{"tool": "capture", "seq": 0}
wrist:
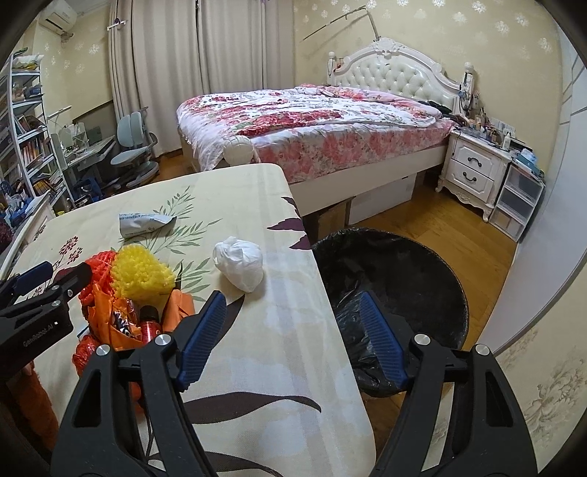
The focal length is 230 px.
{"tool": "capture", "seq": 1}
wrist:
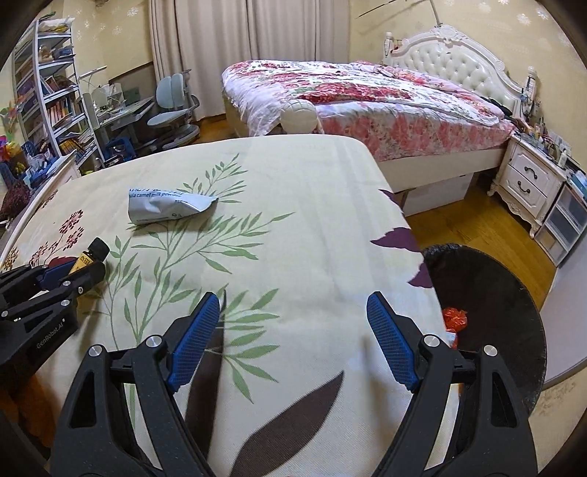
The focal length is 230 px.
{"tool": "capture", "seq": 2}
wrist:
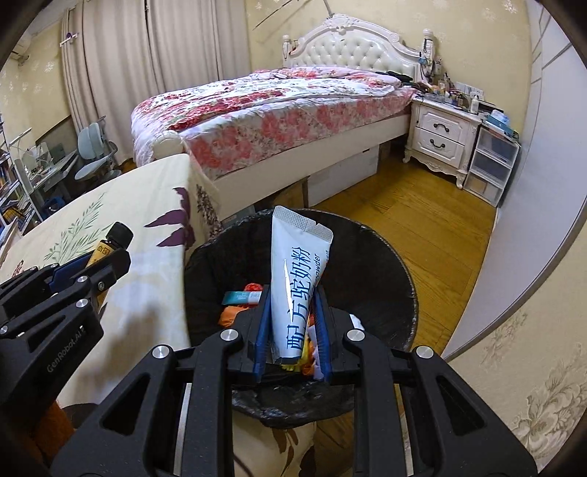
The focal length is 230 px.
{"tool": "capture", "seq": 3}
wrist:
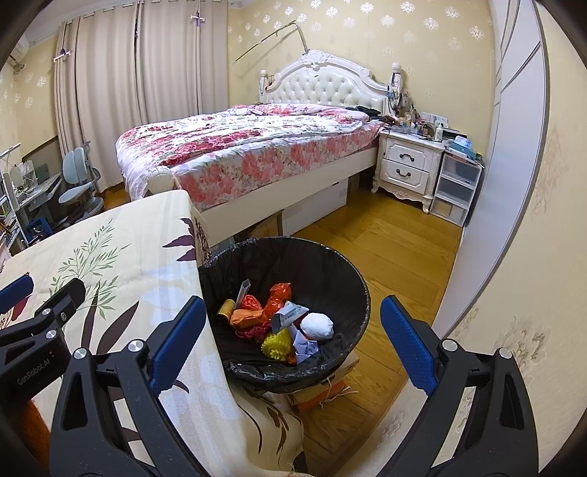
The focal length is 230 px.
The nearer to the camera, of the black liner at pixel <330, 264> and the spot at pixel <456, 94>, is the black liner at pixel <330, 264>.
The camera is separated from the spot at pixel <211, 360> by 0.176 m.
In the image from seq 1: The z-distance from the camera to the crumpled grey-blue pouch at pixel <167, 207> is 0.182 m.
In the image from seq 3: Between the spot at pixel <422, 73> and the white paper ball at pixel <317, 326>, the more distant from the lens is the spot at pixel <422, 73>.
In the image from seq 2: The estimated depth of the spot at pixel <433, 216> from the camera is 1.131 m.
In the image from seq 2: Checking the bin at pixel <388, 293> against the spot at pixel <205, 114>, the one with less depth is the bin at pixel <388, 293>.
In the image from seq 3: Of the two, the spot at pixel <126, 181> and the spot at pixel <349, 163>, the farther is the spot at pixel <349, 163>.
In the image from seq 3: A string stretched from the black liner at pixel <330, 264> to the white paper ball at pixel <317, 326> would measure 0.109 m.
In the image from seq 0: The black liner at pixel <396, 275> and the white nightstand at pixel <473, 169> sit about 1.548 m from each other.
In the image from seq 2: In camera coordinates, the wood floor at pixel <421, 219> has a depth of 1.116 m.
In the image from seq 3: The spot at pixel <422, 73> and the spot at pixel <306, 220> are 1.713 m apart.
